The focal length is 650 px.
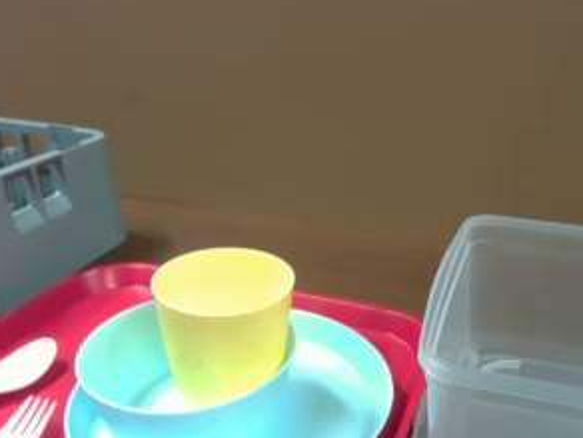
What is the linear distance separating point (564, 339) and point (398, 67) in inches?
11.39

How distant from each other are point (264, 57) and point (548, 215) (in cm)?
30.8

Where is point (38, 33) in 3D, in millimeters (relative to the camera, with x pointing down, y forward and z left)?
(-191, 730, 255)

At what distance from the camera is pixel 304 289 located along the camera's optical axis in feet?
1.806

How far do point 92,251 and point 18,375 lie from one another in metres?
0.192

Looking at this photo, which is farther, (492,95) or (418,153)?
(418,153)

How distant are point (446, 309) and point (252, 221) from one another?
1.317 feet

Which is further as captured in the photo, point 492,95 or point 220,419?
point 492,95

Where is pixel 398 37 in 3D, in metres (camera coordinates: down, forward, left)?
(-0.161, 0.576, -0.096)

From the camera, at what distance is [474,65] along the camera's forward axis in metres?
0.557

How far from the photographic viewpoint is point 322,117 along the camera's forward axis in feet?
2.084

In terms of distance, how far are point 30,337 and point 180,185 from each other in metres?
0.280

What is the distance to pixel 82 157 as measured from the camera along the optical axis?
0.592 meters

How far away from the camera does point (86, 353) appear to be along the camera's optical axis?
375mm

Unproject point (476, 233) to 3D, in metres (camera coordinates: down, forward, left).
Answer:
(0.009, 0.398, -0.117)

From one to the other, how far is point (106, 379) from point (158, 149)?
0.385 m

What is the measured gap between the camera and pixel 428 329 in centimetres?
29.2

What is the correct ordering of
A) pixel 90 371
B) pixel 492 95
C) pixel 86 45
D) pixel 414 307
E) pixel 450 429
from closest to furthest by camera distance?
pixel 450 429 < pixel 90 371 < pixel 414 307 < pixel 492 95 < pixel 86 45

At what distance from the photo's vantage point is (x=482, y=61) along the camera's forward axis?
0.553m

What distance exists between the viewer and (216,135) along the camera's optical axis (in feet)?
2.264

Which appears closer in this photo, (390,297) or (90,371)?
(90,371)

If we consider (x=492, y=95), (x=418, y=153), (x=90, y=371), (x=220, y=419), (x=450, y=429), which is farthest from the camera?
(x=418, y=153)

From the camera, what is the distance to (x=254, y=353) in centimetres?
34.2
